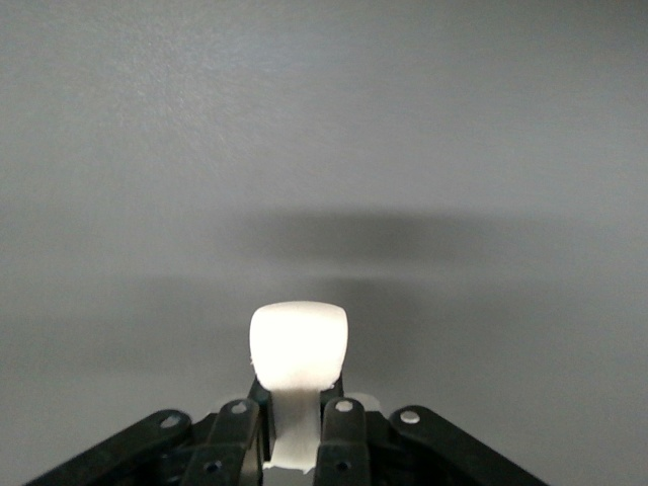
1. how far away is pixel (195,132) from the camera in this shot
(in centimetres) Format: JSON
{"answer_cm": 22.1}
2. how far away is pixel (597,412) from the camera in this shot
(in centimetres) Format: JSON
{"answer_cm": 27.9}
3. how far away is pixel (67,55) from the camera in this shot
(in centimetres) Format: JSON
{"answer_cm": 20.9}
4. how far away is pixel (213,129) from the camera in this shot
(in centimetres) Format: JSON
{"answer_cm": 22.2}
5. how far away is pixel (444,261) from the camera in this shot
(in centimetres) Format: JSON
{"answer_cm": 24.7}
6. how far away is pixel (514,415) from the camera in this shot
(in centimetres) Format: JSON
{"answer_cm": 27.5}
